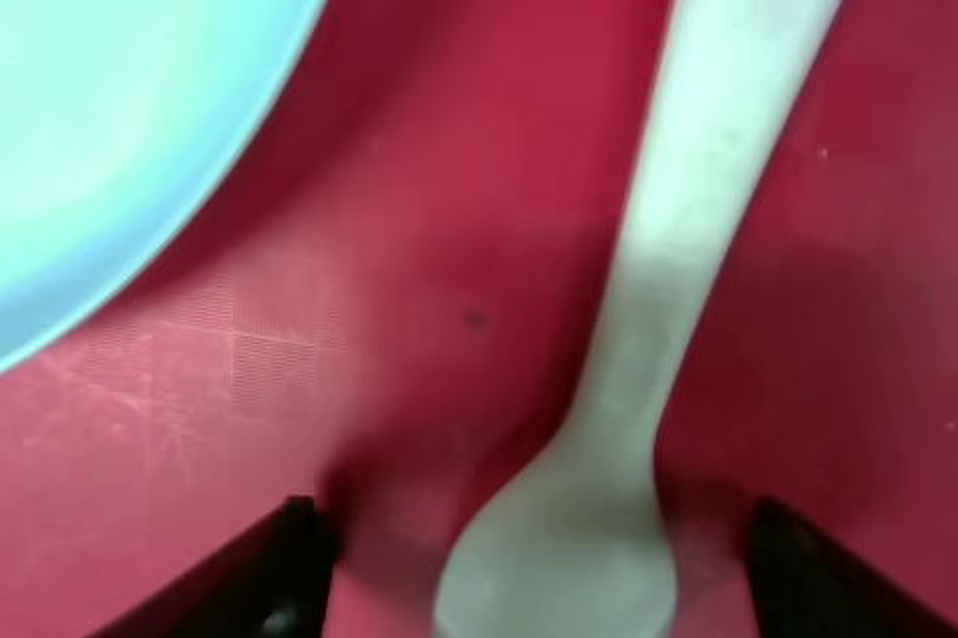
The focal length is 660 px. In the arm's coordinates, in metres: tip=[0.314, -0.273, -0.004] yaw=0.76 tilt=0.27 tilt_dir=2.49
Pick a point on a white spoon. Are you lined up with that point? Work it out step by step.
White spoon: pixel (554, 592)
Where the gripper would land: (533, 530)
Error right in the image ~ 0.004 m
Error up in the image ~ -0.009 m
Image right, in the arm's axes = (cos(yaw), sin(yaw)) = (cos(0.76), sin(0.76)) = (0.725, 0.689)
Image up, in the arm's axes = (-sin(yaw), cos(yaw)) = (-0.689, 0.725)
Move = error right * image right + error up * image up = 0.004 * (0.725, 0.689) + (-0.009) * (-0.689, 0.725) = (0.009, -0.004) m
Target = tip + move = (0.314, -0.273) + (0.009, -0.004) = (0.323, -0.277) m
Length of the move = sqrt(0.009**2 + (-0.004)**2) = 0.010 m
Lined up (within 0.02 m)? 0.010 < 0.02, so yes
